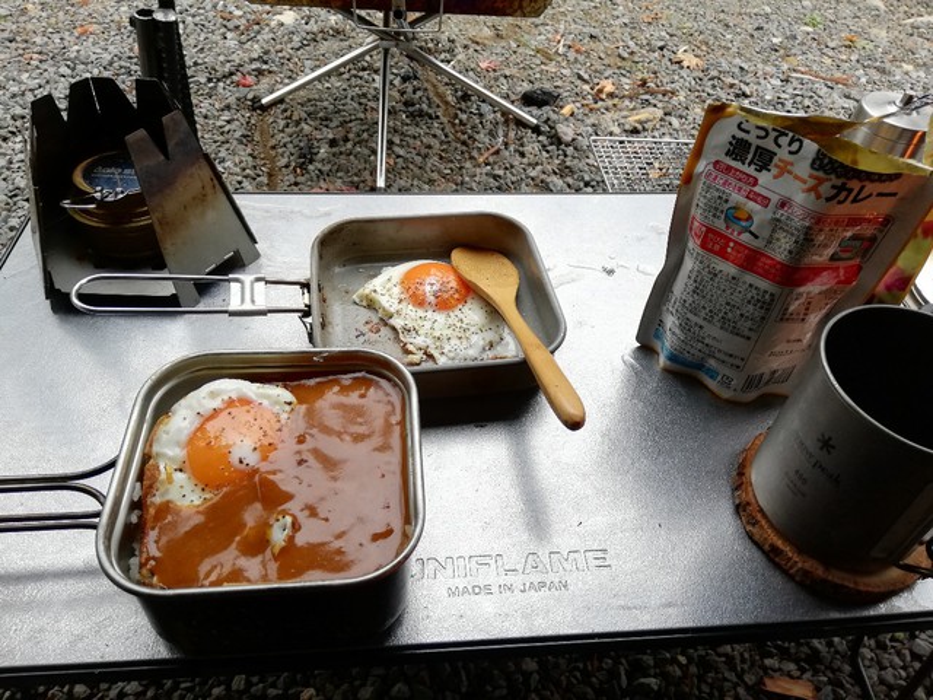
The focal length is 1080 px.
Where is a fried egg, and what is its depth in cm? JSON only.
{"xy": [436, 314], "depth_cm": 57.6}
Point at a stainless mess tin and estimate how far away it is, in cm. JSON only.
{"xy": [360, 264], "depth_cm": 60.7}
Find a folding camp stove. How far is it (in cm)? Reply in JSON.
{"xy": [127, 197], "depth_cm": 56.6}
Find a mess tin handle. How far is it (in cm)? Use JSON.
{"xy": [235, 308], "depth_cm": 53.2}
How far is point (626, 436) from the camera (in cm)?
53.4
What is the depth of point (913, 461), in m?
0.42
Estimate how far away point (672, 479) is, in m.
0.52
